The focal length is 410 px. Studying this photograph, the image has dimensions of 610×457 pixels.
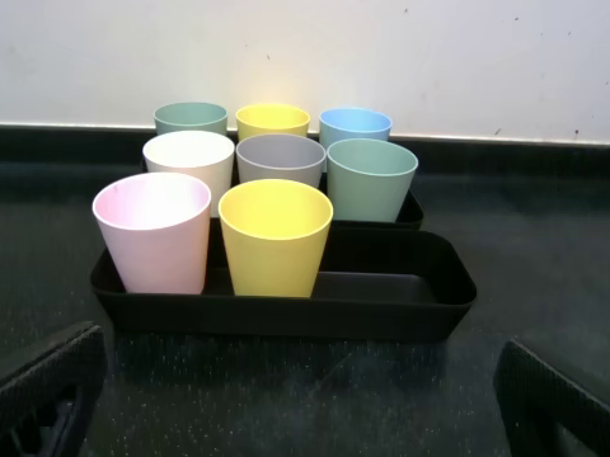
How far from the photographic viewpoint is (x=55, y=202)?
0.415m

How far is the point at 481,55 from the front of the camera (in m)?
0.465

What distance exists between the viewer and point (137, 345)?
274 mm

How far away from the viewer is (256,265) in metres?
0.253

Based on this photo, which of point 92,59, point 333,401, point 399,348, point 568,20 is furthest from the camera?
point 568,20

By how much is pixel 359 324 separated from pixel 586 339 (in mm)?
177

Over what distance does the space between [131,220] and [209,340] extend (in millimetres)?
102

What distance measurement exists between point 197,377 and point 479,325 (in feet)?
0.689

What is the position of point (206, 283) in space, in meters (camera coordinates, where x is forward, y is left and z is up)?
(0.329, 0.080, -0.045)

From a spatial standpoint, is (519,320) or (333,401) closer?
(333,401)

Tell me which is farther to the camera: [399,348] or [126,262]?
[399,348]

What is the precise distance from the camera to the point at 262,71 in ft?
1.468

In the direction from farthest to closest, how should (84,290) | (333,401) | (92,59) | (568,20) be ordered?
(568,20), (92,59), (84,290), (333,401)

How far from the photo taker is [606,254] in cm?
41.5

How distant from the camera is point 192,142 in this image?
35.9 centimetres

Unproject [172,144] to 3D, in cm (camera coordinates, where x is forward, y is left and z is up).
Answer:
(35.3, 11.6, 7.4)

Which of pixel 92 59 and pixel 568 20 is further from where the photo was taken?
pixel 568 20

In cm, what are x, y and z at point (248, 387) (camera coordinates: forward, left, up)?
(25.5, 3.6, -10.0)

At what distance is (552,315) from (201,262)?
10.86 inches

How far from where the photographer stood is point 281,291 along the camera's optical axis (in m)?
0.268

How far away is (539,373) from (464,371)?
21.7cm

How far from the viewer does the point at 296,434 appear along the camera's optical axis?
0.233m

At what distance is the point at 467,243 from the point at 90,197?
393 mm
